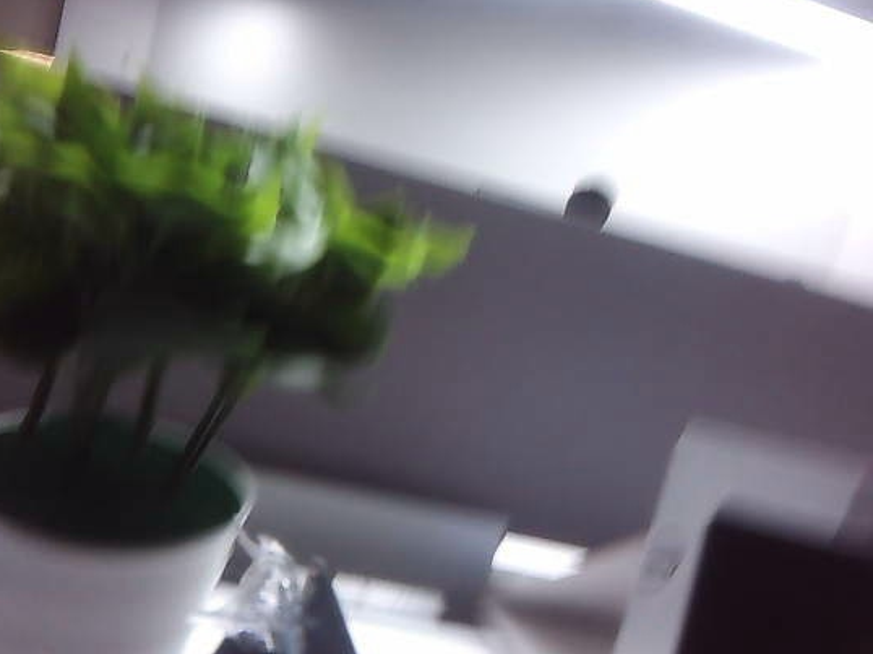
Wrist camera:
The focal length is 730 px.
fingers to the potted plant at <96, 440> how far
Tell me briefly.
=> Distance is 36.9 cm.
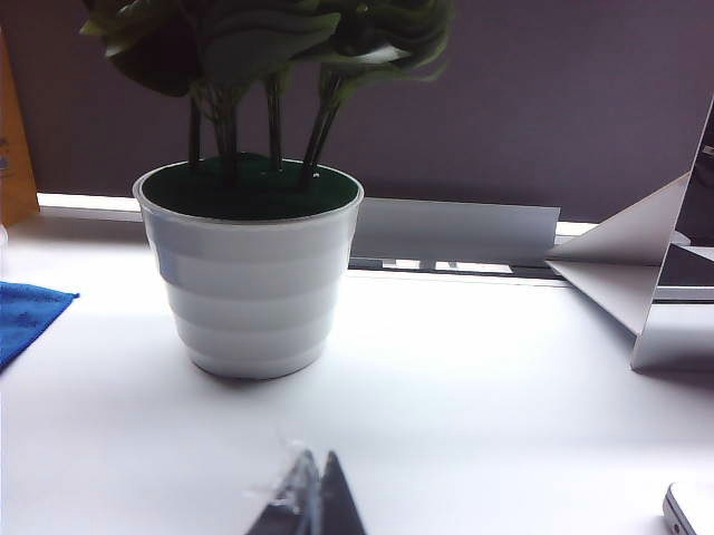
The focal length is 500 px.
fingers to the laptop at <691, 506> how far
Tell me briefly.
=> Distance is 27.1 cm.
